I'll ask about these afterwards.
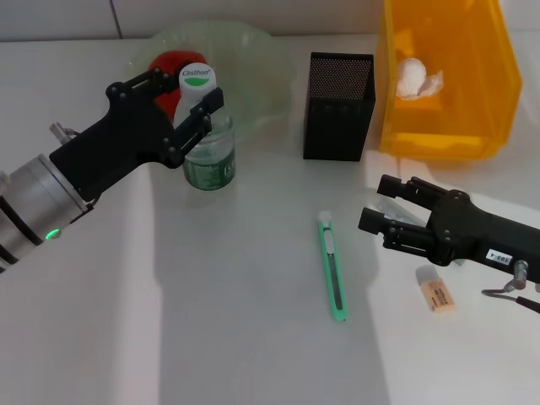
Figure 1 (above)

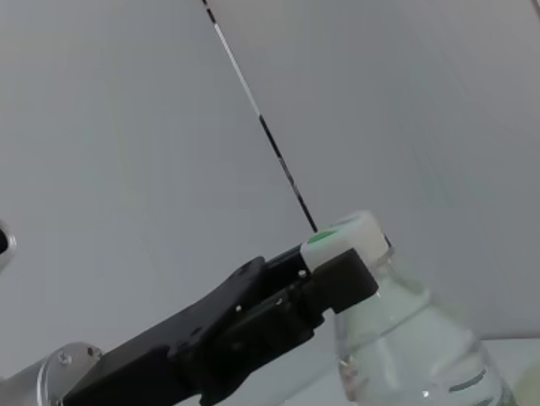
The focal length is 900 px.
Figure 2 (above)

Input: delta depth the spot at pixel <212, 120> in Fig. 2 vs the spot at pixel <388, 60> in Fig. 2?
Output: 7.5 inches
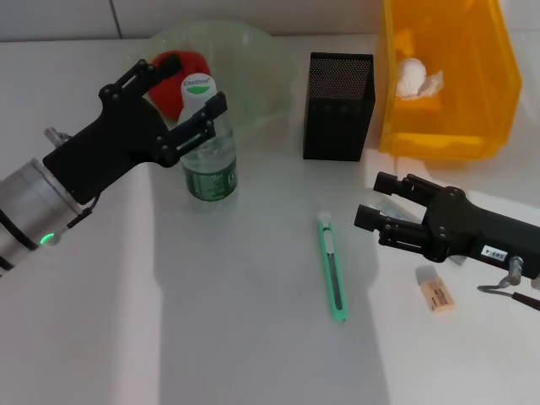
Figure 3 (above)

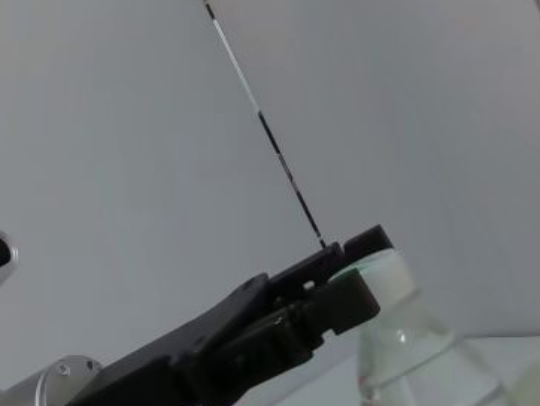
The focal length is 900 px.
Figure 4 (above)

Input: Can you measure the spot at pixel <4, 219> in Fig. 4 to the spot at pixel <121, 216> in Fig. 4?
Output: 4.5 inches
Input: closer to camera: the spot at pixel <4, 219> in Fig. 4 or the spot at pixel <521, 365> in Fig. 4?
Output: The spot at pixel <521, 365> in Fig. 4
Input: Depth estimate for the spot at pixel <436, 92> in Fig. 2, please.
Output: 29.7 inches
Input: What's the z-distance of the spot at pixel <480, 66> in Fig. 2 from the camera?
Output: 27.6 inches
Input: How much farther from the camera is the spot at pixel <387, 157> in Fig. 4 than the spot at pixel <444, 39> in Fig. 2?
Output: 4.7 inches
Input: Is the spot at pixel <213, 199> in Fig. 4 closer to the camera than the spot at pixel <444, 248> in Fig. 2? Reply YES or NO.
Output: NO
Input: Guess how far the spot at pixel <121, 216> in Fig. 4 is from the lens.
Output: 36.3 inches
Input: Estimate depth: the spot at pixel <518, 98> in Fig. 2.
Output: 26.9 inches
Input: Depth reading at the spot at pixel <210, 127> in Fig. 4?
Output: 38.4 inches
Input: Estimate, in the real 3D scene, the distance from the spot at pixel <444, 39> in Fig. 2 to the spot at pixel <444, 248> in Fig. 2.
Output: 8.0 inches
